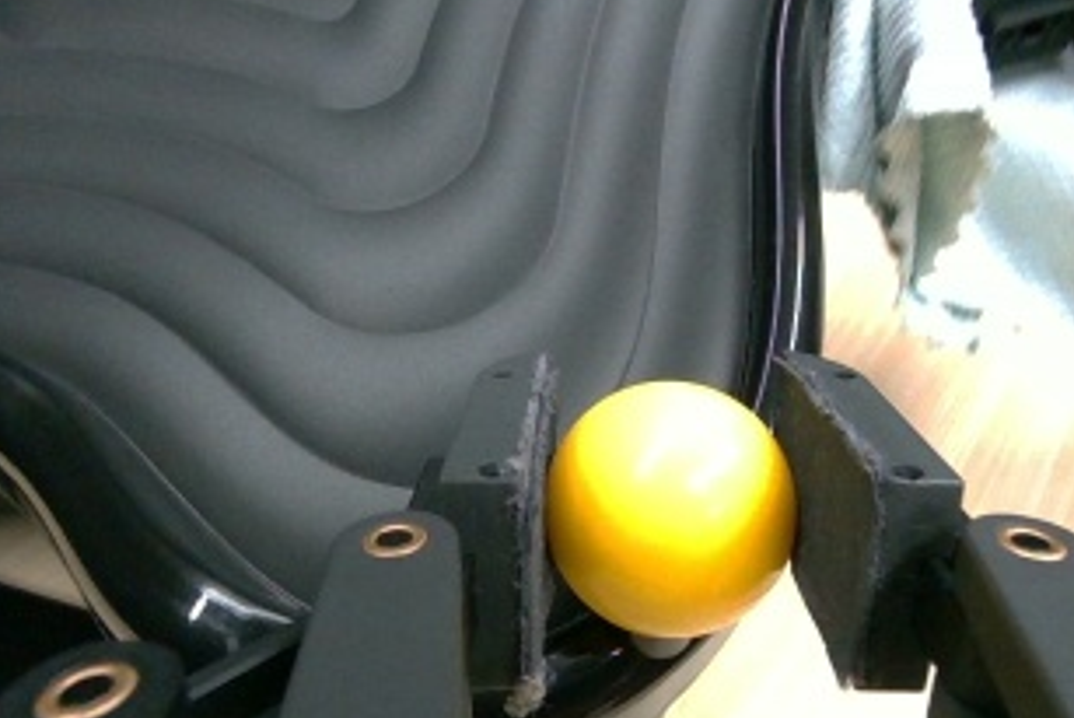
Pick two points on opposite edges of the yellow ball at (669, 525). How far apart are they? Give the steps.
Actual size ≈ 2.9 cm
Edge pixels: (669, 383), (669, 635)
Size in pixels = 635 − 383 = 252 px
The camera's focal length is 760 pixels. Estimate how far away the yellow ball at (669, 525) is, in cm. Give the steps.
Depth = focal length × actual size / size in pixels = 760 × 2.9 / 252 = 8.7 cm
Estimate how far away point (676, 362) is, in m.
0.140
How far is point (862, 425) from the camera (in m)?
0.079
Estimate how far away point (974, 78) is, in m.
0.132
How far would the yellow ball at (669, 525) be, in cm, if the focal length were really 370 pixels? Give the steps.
Depth = focal length × actual size / size in pixels = 370 × 2.9 / 252 = 4.3 cm
